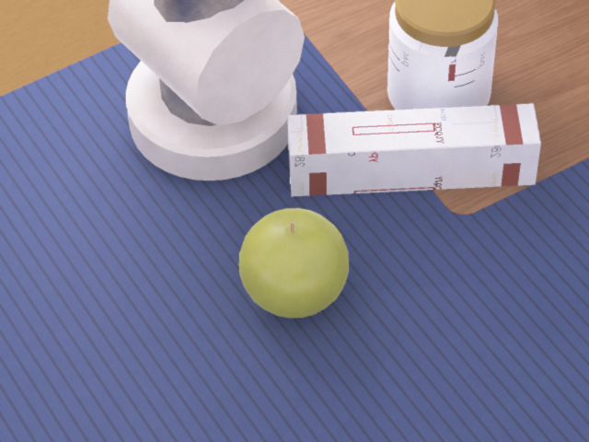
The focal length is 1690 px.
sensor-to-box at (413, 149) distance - 122.1 centimetres
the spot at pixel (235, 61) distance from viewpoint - 118.5 centimetres
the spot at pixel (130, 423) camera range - 113.7 centimetres
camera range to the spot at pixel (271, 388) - 115.2 centimetres
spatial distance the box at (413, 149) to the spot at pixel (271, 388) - 20.5 centimetres
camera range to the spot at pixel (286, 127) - 127.0 centimetres
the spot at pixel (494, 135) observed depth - 122.6 centimetres
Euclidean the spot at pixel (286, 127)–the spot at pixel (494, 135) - 15.7 centimetres
